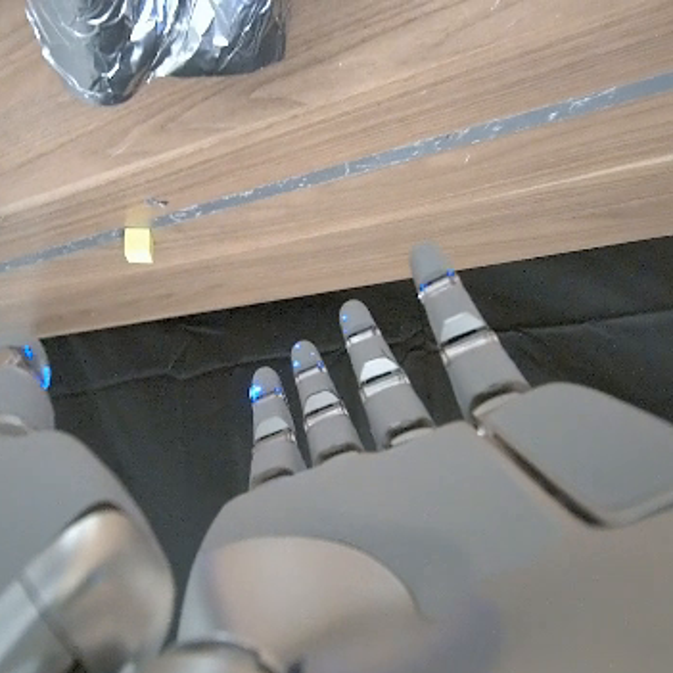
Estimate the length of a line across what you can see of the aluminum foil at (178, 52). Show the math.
Actual size ≈ 12.4 cm
Edges: (43, 52), (282, 52)
Size in the image = 282 - 43 = 239 px
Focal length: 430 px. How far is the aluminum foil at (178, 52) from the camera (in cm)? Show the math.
Depth = focal length * actual size / size in the image = 430 * 12.4 / 239 = 22.3 cm
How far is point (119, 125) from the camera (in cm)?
31.3
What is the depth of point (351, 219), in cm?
43.7
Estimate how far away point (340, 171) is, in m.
0.365
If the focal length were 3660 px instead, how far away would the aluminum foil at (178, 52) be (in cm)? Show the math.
Depth = focal length * actual size / size in the image = 3660 * 12.4 / 239 = 189.9 cm
